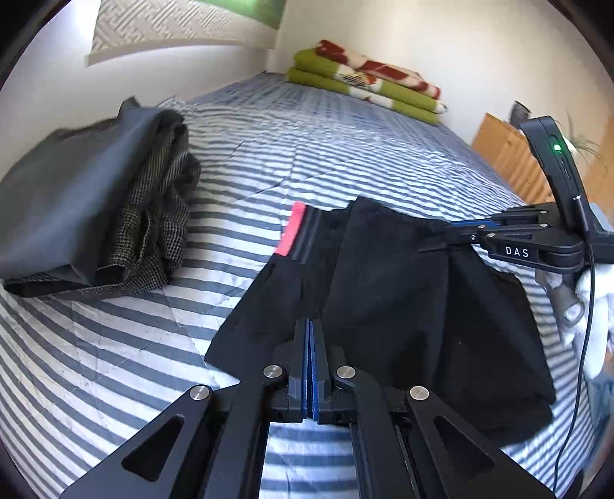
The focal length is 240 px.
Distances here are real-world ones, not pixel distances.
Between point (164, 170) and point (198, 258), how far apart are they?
0.10 metres

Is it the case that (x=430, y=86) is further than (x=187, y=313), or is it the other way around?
(x=430, y=86)

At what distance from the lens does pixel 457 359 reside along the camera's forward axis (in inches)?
6.90

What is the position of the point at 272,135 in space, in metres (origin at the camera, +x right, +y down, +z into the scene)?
(-0.081, -0.279, 0.463)

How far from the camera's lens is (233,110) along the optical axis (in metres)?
0.55

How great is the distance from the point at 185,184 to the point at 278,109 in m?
0.53

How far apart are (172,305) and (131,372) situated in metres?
0.07

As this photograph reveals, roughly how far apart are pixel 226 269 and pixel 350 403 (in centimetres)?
17.7

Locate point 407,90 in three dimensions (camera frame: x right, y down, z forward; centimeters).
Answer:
(50.2, -87.6, 89.6)

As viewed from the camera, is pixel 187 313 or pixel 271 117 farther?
pixel 271 117

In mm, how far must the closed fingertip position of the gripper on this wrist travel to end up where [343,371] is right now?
55

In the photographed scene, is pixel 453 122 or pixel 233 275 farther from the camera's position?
pixel 453 122

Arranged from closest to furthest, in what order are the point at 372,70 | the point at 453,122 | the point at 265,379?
1. the point at 265,379
2. the point at 372,70
3. the point at 453,122

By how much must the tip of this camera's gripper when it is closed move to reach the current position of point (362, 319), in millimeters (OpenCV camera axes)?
(43, 11, 51)

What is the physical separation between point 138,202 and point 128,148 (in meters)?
0.05

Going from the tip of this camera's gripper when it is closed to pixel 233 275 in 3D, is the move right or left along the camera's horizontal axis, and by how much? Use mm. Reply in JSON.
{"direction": "left", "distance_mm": 70}

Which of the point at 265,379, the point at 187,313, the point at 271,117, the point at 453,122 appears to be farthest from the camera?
the point at 453,122

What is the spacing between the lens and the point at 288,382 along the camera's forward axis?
0.244 ft

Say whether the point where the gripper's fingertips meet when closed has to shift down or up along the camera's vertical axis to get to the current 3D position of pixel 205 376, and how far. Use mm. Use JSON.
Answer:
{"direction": "down", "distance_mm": 48}

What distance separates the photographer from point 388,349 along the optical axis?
0.17 meters

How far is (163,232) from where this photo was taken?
18.2cm

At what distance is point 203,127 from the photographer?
0.45m

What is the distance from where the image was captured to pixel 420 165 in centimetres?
53.6

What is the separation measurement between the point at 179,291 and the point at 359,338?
0.16 meters

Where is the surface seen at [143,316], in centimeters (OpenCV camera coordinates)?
(-13.9, 4.5, 15.9)

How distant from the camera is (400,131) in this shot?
72.0cm

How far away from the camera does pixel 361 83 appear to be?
2.954 feet
